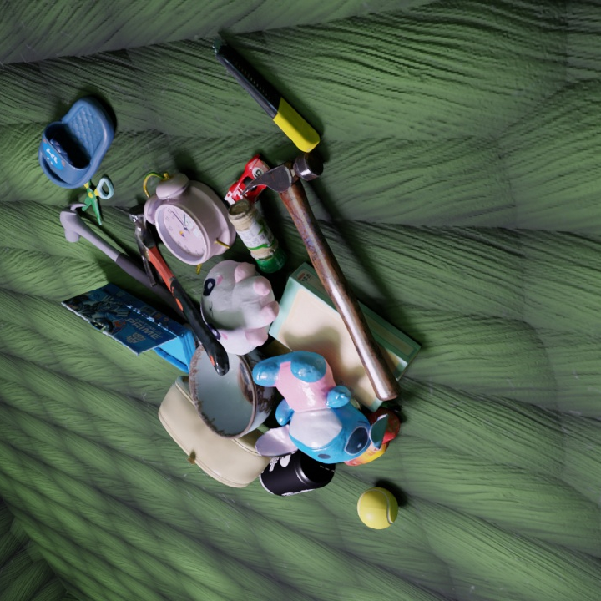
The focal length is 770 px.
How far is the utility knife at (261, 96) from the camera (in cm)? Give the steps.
Edge pixels: (216, 40), (315, 148)
Actual span across the line of sight ≈ 17.0 cm
Span in pixels = √((315 − 216)² + (148 − 40)²) = 147 px
Depth = focal length × actual span / span in pixels = 770 × 17.0 / 147 = 89.0 cm
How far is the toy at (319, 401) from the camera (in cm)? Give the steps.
Edge pixels: (257, 441), (382, 440)
Actual span across the line of sight ≈ 17.9 cm
Span in pixels = √((382 − 257)² + (441 − 440)²) = 125 px
Depth = focal length × actual span / span in pixels = 770 × 17.9 / 125 = 110.3 cm
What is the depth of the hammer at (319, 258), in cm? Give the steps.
Edge pixels: (287, 163), (380, 400)
Actual span across the line of sight ≈ 32.1 cm
Span in pixels = √((380 − 287)² + (400 − 163)²) = 255 px
Depth = focal length × actual span / span in pixels = 770 × 32.1 / 255 = 96.9 cm
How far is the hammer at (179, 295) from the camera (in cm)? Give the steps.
Edge pixels: (128, 210), (224, 374)
Actual span across the line of sight ≈ 28.1 cm
Span in pixels = √((224 − 128)² + (374 − 210)²) = 190 px
Depth = focal length × actual span / span in pixels = 770 × 28.1 / 190 = 113.9 cm
